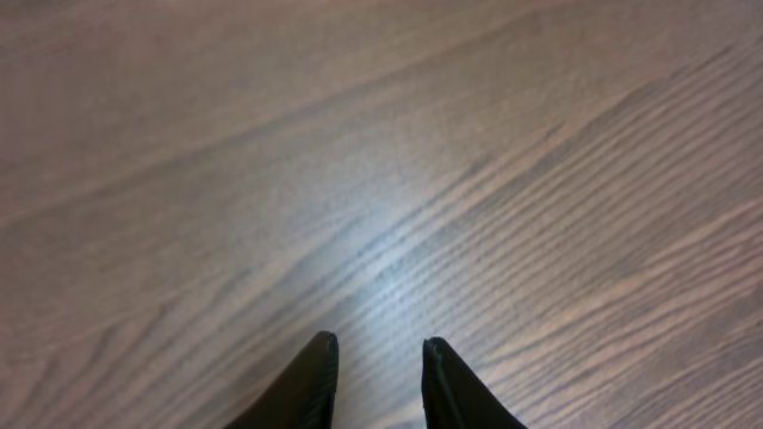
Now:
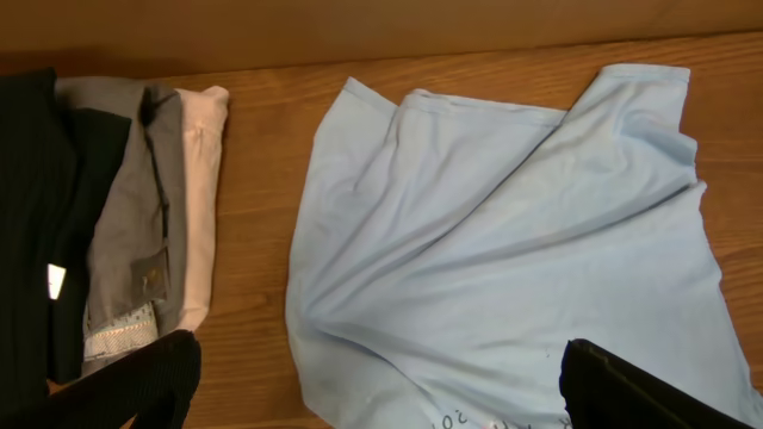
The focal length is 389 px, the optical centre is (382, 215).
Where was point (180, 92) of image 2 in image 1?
out of view
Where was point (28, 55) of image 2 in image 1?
out of view
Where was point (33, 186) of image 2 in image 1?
out of view
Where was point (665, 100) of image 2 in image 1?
out of view
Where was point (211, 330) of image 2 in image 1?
out of view
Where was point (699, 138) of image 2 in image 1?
out of view
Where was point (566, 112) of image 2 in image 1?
out of view
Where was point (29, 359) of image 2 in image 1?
out of view
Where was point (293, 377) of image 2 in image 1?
out of view
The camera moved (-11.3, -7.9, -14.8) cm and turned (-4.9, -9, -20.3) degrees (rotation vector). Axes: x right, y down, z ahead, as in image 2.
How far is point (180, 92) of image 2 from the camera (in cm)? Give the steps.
In image 1: out of view, so can't triangulate
Depth by eye ~ 37.8 cm
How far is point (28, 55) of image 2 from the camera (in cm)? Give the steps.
In image 1: out of view, so can't triangulate
Depth by eye ~ 37.7 cm
